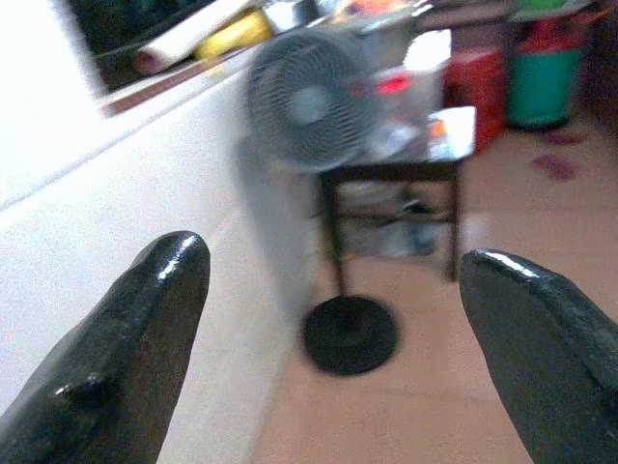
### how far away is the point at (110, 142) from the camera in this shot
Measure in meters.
Depth: 0.506 m.

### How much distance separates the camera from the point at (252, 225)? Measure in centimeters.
87.7 cm or so.

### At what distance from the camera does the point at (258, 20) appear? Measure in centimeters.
It's 91.8 cm away.

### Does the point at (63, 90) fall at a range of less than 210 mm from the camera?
No

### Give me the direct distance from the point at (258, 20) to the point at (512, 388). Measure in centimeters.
The distance is about 99.9 cm.

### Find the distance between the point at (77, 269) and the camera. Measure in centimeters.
Somewhere near 45.7 cm.

